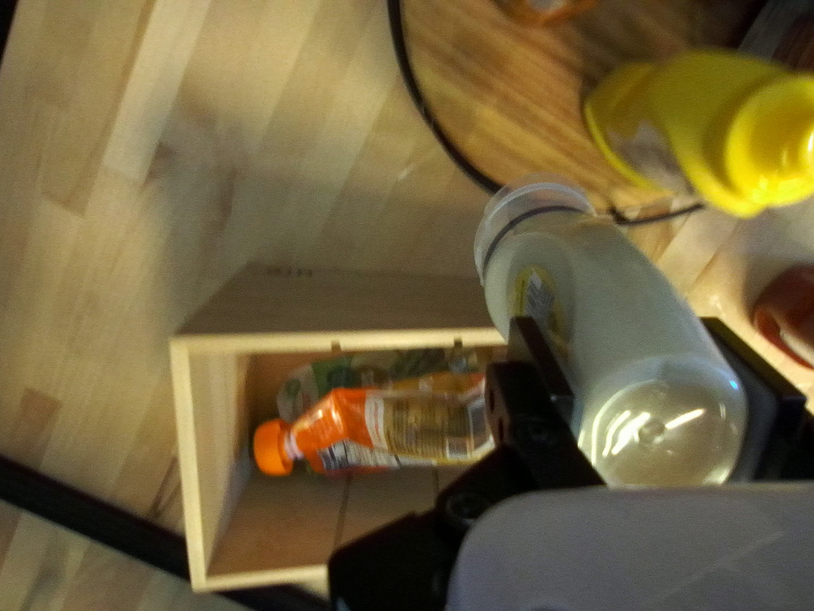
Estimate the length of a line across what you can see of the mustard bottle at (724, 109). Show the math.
True span ≈ 5.2 cm
Edge pixels: (702, 199), (739, 54)
Span in pixels = sqrt((739 - 702)^2 + (199 - 54)^2) = 150 px
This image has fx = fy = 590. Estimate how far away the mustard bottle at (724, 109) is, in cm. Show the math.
Distance = focal length * true span / span in pixels = 590 * 5.2 / 150 = 20.5 cm
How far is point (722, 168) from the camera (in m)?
0.206
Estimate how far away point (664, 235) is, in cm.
37.0
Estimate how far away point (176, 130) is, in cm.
36.3
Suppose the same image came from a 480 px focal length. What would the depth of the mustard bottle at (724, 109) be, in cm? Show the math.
Distance = focal length * true span / span in pixels = 480 * 5.2 / 150 = 16.6 cm
